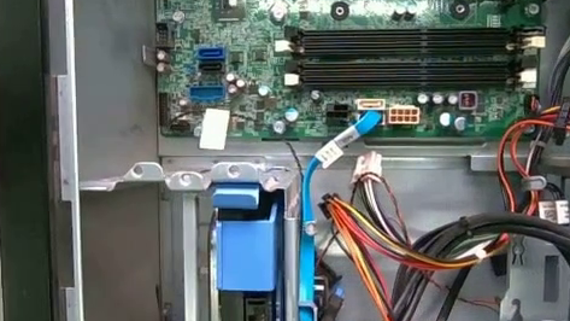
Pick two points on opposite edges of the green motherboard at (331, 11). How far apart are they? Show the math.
True size ≈ 24.5 cm
Edges: (156, 11), (540, 11)
Size in pixels = 540 - 156 = 384 px
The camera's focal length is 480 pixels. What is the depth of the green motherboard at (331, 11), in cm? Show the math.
Distance = focal length · true size / size in pixels = 480 · 24.5 / 384 = 30.6 cm
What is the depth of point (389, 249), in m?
0.254
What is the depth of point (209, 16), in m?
0.312
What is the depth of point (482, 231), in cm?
26.3
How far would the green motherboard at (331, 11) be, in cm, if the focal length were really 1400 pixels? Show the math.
Distance = focal length · true size / size in pixels = 1400 · 24.5 / 384 = 89.3 cm
